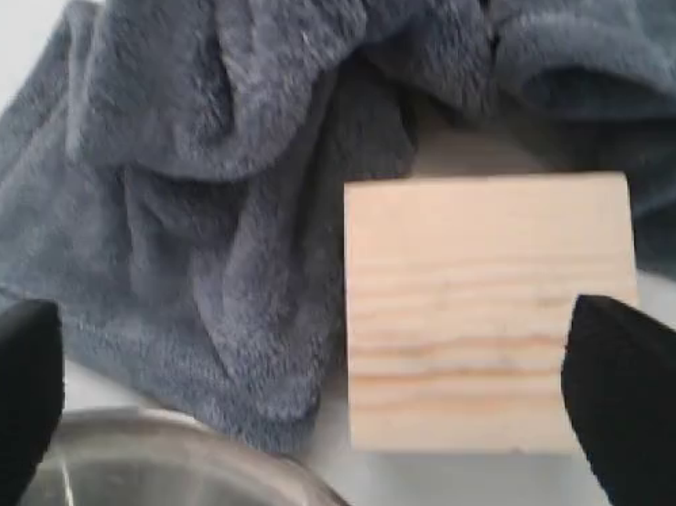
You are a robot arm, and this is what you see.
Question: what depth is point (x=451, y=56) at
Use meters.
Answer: 0.21

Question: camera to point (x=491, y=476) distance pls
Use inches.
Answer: 10

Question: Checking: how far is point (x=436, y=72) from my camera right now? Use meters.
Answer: 0.21

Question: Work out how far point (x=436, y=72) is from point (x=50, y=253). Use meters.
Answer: 0.17

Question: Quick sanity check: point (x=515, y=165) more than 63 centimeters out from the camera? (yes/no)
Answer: no

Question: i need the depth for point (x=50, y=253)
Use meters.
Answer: 0.27

